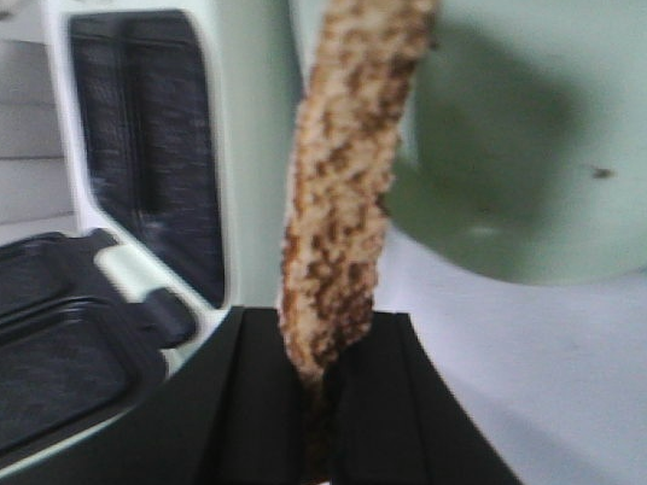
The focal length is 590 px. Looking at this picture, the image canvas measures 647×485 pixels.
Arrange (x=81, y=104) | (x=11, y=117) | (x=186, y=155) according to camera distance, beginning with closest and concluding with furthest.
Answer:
(x=186, y=155), (x=81, y=104), (x=11, y=117)

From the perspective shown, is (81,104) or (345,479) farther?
(81,104)

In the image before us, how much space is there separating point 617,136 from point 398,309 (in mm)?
126

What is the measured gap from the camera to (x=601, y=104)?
16.2 centimetres

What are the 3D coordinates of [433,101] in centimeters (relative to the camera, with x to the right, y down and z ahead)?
(4.0, -5.1, 21.2)

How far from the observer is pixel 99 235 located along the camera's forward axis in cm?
42.0

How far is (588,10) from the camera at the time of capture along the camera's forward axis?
0.159 metres

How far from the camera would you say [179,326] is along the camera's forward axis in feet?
0.988

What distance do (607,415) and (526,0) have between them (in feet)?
0.423

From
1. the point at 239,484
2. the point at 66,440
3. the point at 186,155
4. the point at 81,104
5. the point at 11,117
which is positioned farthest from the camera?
the point at 11,117

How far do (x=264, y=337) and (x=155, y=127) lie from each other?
244mm

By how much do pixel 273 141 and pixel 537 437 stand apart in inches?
6.07

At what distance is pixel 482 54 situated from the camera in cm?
19.1

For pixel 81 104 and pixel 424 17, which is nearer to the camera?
pixel 424 17

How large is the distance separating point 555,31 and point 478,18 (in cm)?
2.9

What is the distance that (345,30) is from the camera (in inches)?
3.23

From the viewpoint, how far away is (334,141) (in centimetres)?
8.7

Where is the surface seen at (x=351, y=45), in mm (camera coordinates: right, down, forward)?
(4, -28, 82)

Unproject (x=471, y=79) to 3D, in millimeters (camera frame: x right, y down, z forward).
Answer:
(49, -55, 196)

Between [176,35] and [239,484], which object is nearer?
[239,484]

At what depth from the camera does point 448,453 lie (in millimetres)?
77

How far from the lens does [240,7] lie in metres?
0.229
